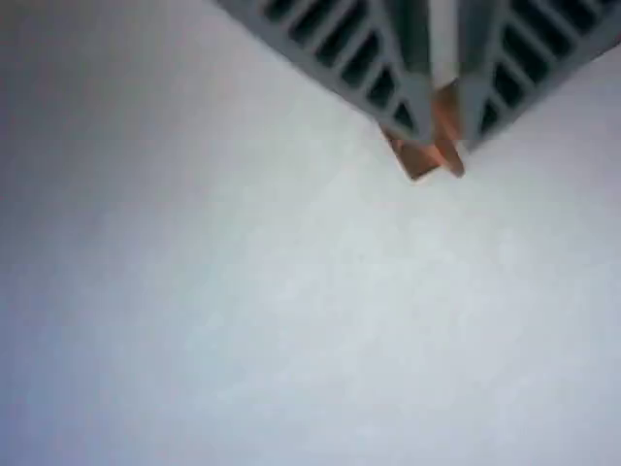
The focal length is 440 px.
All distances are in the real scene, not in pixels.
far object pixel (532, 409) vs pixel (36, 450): Pixel (36, 450)
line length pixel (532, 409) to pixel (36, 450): 194 mm
